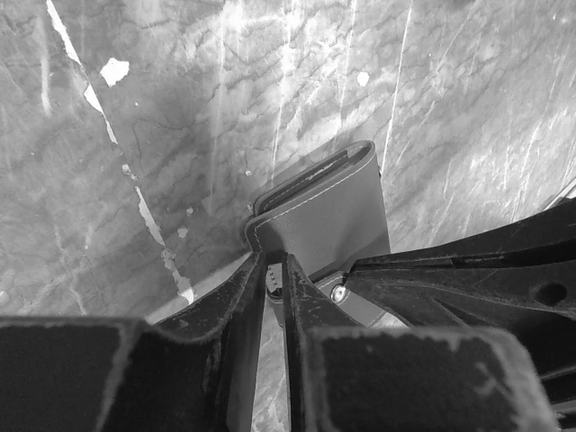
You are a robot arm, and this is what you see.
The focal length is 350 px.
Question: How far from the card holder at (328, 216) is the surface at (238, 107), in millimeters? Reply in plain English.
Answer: Approximately 61 millimetres.

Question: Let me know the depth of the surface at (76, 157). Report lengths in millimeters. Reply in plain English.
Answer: Close to 107 millimetres.

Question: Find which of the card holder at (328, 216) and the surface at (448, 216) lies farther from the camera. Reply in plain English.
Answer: the surface at (448, 216)

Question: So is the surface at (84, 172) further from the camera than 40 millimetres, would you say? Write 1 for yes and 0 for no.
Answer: 1

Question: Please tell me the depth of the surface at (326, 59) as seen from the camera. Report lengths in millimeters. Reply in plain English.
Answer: Roughly 154 millimetres.

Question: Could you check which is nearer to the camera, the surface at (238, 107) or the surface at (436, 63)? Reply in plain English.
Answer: The surface at (238, 107), by the look of it.

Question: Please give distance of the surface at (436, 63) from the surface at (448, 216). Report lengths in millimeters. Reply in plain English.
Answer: My estimate is 117 millimetres.

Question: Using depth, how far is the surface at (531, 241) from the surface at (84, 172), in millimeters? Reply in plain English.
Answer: Best guess: 156 millimetres.

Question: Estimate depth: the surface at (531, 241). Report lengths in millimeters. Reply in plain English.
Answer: 128 millimetres, roughly.

